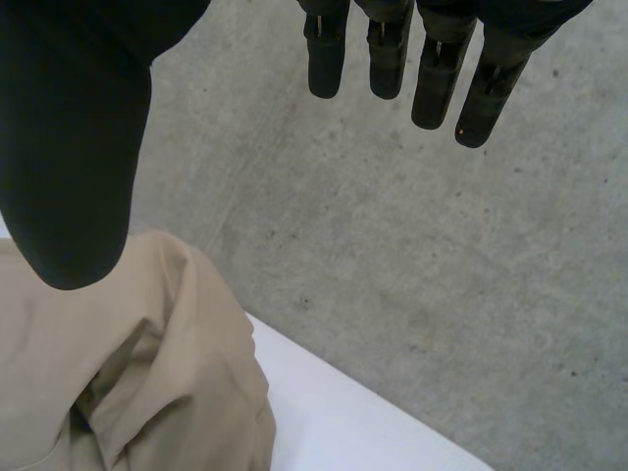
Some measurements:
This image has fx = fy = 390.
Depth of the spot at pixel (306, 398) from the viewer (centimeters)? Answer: about 55.3 cm
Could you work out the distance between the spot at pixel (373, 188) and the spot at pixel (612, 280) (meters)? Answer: about 0.392 m
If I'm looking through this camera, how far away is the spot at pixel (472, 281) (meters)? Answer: about 0.632 m
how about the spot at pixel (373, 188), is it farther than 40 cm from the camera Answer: yes
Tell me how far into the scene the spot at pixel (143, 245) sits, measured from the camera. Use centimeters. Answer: about 37.2 cm
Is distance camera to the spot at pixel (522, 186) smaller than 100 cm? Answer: yes
